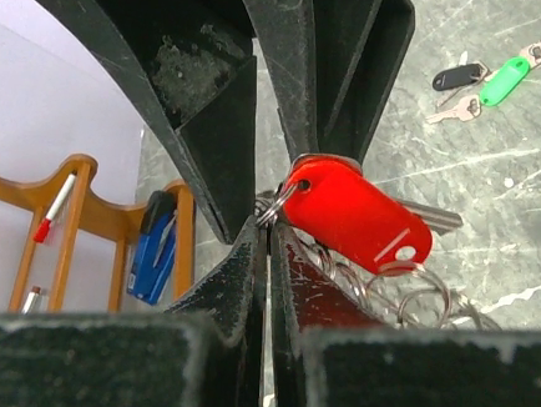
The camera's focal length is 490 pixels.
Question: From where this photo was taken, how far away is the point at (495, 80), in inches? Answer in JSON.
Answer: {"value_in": 16.2}

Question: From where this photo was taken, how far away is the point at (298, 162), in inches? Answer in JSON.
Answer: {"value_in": 5.2}

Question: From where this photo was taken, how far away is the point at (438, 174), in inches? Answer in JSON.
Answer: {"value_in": 16.8}

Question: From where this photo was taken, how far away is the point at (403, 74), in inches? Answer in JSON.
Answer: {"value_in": 20.0}

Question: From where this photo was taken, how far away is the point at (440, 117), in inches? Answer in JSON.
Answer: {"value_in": 17.6}

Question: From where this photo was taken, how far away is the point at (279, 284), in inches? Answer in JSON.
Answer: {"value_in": 3.8}

